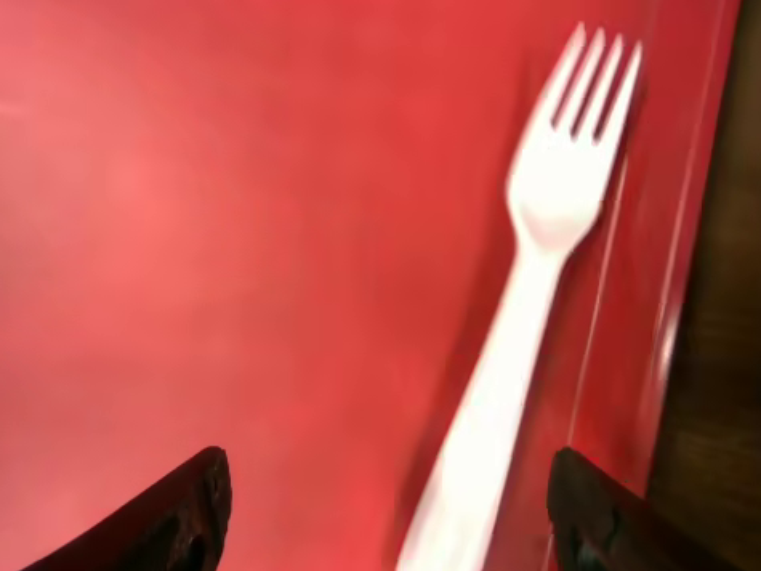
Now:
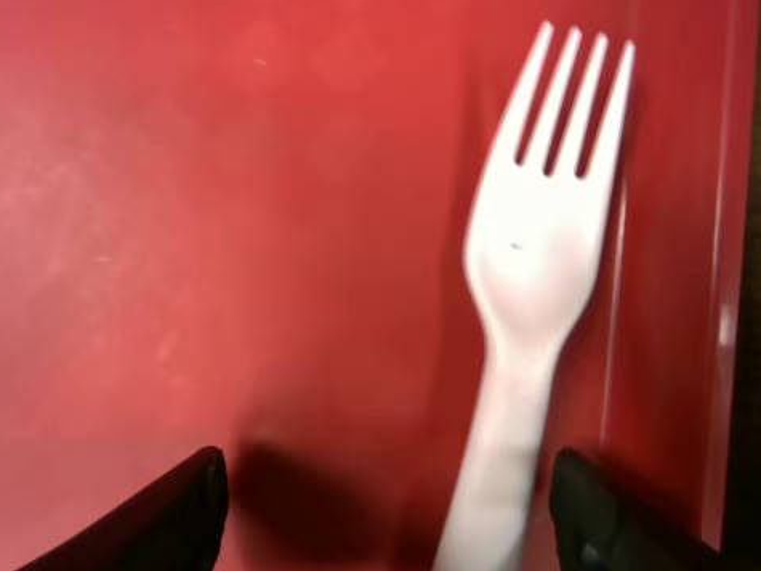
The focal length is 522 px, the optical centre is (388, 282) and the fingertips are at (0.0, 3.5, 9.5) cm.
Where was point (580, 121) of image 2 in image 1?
[598, 98]
